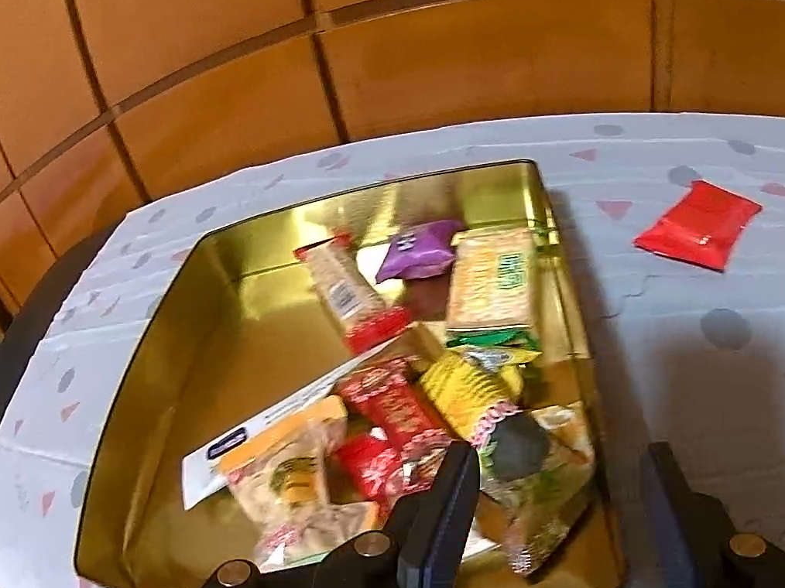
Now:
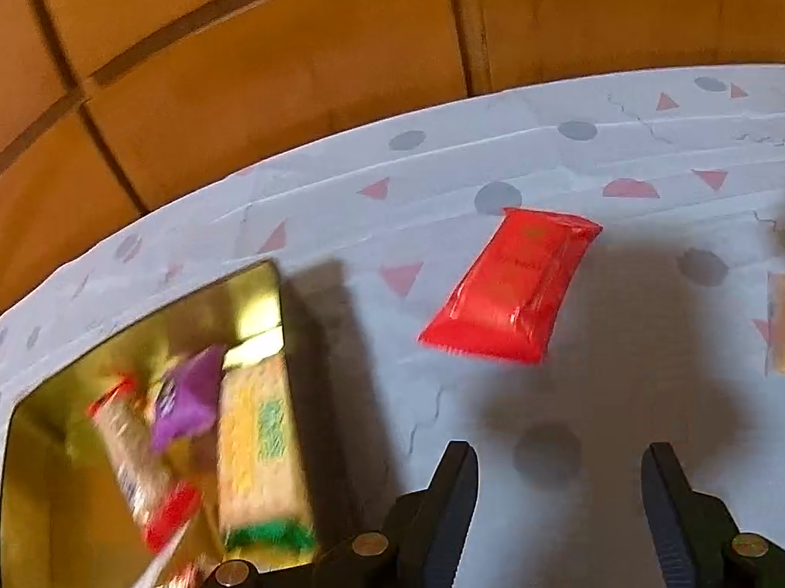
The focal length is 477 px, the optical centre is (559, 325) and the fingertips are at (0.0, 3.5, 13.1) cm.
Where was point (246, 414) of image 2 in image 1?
[485, 260]
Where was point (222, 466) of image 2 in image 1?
[453, 292]
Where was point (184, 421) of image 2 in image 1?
[423, 258]
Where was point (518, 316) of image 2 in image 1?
[706, 242]
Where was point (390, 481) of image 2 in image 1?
[602, 326]
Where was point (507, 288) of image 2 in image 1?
[698, 224]
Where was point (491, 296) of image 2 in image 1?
[687, 227]
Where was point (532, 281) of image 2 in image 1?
[716, 224]
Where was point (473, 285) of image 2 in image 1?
[674, 218]
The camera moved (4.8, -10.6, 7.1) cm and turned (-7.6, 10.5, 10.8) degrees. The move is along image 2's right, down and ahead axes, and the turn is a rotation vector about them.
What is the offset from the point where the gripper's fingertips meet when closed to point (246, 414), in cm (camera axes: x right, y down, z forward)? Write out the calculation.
Same point in image 1: (485, 260)
Lens distortion: too large to triangulate
Depth by eye ≈ 19.5 cm
Right of the camera ≈ -15.4 cm
Down from the camera ≈ 4.4 cm
Offset = (right, down, depth) − fingertips = (-15.4, 4.4, 19.5) − (0.0, 3.5, 13.1) = (-15.4, 0.9, 6.4) cm
If I closed now, would that point be between the fingertips? no
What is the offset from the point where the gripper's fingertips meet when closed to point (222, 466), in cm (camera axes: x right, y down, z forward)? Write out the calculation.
Same point in image 1: (453, 292)
Lens distortion: too large to triangulate
Depth by eye ≈ 18.0 cm
Right of the camera ≈ -16.2 cm
Down from the camera ≈ 6.8 cm
Offset = (right, down, depth) − fingertips = (-16.2, 6.8, 18.0) − (0.0, 3.5, 13.1) = (-16.2, 3.3, 4.9) cm
If I closed now, would that point be between the fingertips? no
